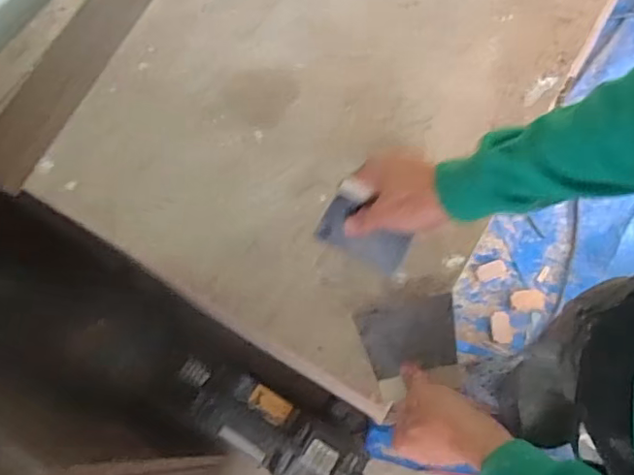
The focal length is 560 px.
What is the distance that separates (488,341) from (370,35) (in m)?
0.852

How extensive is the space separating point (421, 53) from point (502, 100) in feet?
0.399

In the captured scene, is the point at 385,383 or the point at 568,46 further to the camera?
the point at 568,46

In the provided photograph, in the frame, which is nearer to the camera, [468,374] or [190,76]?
[190,76]

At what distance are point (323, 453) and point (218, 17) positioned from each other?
28.41 inches

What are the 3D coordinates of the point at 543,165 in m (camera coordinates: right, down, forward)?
(0.169, -0.054, 0.408)

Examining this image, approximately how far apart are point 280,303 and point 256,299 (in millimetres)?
27

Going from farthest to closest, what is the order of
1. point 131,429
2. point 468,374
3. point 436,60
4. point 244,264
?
point 468,374, point 131,429, point 436,60, point 244,264

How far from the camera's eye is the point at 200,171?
69.0 centimetres

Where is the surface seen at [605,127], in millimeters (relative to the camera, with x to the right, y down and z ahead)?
(200, -76, 375)

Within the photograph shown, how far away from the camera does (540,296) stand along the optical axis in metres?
1.331

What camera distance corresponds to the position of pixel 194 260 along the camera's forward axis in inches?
25.68

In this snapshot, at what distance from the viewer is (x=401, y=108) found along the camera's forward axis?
684mm

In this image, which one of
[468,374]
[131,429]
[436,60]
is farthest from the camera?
[468,374]

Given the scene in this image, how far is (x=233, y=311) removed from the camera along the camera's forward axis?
2.080 feet

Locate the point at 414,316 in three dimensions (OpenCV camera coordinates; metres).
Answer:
(0.105, 0.086, 0.602)

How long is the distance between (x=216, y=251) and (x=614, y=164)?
1.403 feet

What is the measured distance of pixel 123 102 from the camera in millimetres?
721

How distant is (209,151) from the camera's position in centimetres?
69.5

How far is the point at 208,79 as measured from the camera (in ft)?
2.392

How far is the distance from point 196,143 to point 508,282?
0.932m

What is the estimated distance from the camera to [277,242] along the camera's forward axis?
64.8cm

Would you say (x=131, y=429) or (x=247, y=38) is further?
(x=131, y=429)
